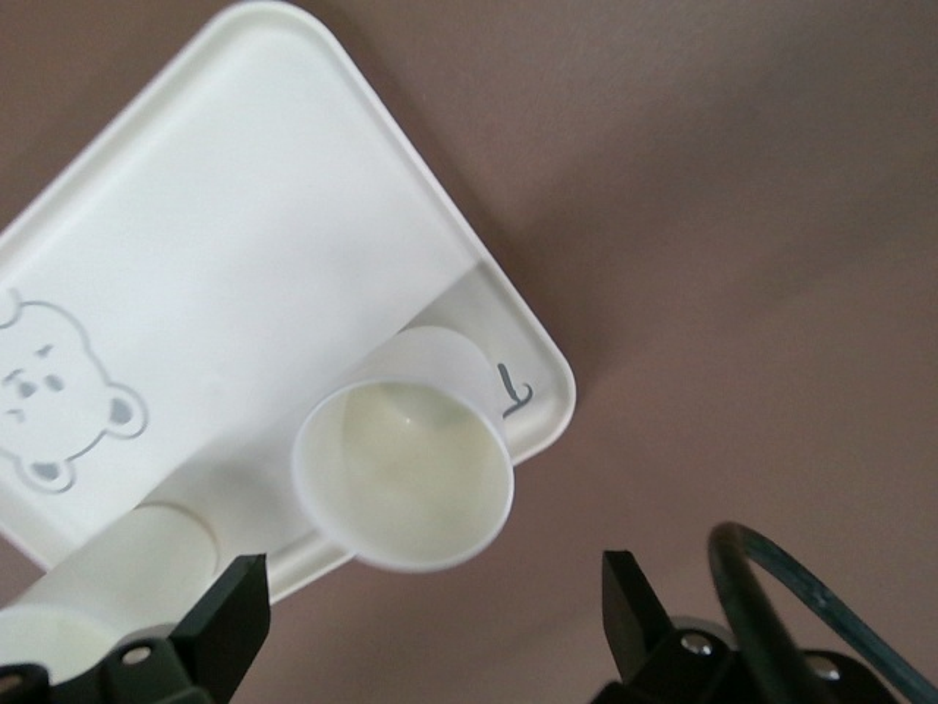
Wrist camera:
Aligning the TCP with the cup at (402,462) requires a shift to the left.
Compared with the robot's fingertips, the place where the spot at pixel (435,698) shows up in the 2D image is lower.
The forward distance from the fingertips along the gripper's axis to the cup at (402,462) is 9.6 centimeters.
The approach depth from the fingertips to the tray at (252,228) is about 9.3 centimeters.
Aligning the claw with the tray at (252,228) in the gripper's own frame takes 8.3 centimeters left and 10.4 centimeters up.
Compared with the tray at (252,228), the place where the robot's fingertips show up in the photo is lower.
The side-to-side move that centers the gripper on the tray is 8.3 centimeters left.
